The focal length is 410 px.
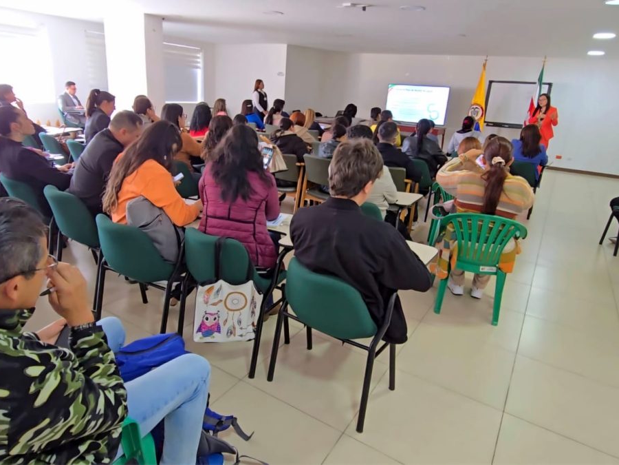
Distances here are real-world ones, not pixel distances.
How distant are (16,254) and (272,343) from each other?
5.64 ft

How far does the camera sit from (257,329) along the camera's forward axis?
2.12 meters

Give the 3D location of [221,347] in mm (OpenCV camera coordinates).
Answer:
(-520, 676, 2387)

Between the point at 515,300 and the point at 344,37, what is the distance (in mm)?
6485

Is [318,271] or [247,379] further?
[247,379]

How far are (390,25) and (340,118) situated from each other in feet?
6.05

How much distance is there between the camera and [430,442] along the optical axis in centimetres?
182

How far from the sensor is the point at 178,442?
4.23ft

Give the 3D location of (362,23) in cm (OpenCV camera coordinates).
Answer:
(79, -311, 604)

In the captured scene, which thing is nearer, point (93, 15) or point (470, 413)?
point (470, 413)

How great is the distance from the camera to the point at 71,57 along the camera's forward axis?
8.15m

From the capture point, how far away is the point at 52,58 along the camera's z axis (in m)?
7.88

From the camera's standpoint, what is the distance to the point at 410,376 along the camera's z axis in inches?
87.7

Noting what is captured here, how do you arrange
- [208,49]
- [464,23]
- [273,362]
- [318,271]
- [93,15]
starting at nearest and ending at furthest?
[318,271]
[273,362]
[464,23]
[93,15]
[208,49]

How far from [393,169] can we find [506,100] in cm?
741

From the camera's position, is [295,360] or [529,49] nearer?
[295,360]

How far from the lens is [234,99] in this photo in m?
11.9

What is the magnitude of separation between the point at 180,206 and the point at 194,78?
10498 mm

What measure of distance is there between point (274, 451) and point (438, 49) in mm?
9203

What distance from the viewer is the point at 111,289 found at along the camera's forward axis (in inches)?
117

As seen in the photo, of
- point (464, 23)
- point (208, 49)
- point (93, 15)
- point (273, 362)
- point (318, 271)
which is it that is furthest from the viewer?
point (208, 49)

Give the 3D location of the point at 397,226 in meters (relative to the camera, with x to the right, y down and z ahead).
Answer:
(0.74, -0.05, 3.43)

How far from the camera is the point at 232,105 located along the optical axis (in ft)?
39.5
